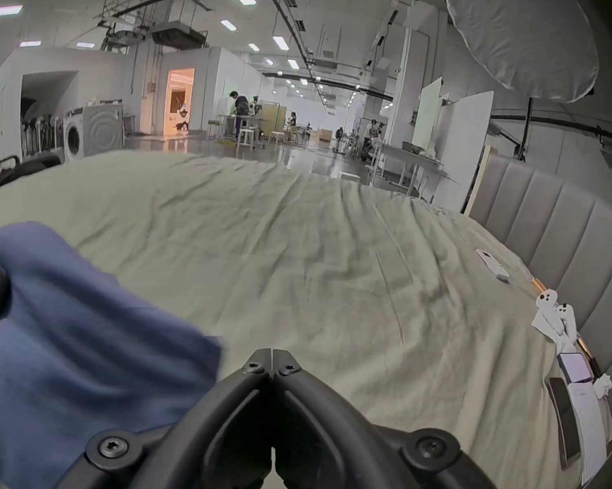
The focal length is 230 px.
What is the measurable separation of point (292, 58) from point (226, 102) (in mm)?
2593

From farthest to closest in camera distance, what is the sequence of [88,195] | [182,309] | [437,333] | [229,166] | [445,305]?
[229,166] → [88,195] → [445,305] → [437,333] → [182,309]

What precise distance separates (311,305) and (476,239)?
0.72 meters

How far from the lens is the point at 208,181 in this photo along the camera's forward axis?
575mm

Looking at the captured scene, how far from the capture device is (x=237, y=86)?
20.369ft

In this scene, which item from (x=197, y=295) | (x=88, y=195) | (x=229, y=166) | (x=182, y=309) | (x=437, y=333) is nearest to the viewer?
(x=182, y=309)

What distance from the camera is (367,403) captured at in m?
0.16

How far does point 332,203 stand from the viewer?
2.005ft

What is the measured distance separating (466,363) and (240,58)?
344.34 inches

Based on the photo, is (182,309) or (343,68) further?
(343,68)

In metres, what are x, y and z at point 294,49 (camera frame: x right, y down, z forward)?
(-0.112, -6.289, 5.780)

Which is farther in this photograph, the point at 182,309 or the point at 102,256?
the point at 102,256

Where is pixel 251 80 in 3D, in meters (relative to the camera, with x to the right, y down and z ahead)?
(-1.561, -5.298, 6.076)

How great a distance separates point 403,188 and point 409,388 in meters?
4.56

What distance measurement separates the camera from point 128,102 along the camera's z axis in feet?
15.78

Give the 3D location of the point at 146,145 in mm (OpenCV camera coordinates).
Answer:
(-3656, -2412, 4238)

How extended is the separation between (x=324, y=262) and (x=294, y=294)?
9.2 centimetres

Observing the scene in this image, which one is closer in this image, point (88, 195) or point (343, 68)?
point (88, 195)

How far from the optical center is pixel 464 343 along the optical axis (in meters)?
0.24

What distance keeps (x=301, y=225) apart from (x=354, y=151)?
6.99 meters

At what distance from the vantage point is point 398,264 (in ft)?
1.28

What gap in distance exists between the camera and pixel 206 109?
5.79 m

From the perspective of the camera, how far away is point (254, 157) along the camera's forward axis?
411.8cm
